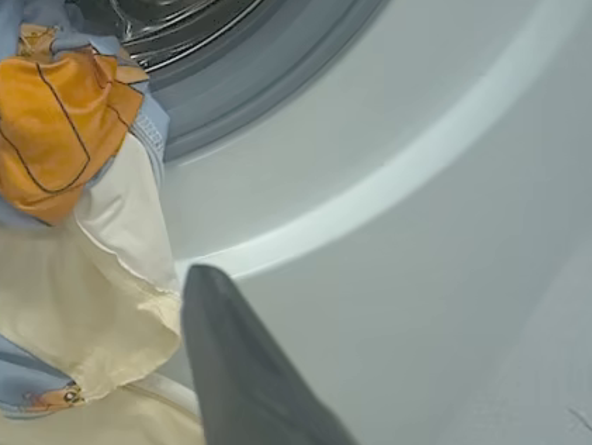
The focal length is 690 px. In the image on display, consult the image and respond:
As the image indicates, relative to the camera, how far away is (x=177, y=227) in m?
0.392

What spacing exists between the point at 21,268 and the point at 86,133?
4.19 inches

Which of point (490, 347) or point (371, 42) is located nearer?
point (371, 42)

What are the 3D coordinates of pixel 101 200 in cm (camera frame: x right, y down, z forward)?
(-9.3, -1.0, 32.9)

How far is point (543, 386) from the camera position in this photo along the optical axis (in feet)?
2.643

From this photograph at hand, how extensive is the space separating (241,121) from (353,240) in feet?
0.291

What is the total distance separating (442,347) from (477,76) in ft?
0.570

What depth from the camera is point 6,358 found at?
1.242 ft

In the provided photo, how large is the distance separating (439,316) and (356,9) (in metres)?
0.193

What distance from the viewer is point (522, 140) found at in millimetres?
370

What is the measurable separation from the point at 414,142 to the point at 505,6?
7.3cm

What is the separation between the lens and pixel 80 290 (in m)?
0.367

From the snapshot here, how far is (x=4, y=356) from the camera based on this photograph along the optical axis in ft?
1.241

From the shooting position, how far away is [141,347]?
14.84 inches

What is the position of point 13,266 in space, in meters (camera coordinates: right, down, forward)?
(-0.151, 0.026, 0.355)

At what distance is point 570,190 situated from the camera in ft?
1.300

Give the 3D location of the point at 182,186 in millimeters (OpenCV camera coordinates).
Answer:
(-61, -19, 377)

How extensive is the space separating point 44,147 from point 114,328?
12.8 cm

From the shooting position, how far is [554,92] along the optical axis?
1.171 feet
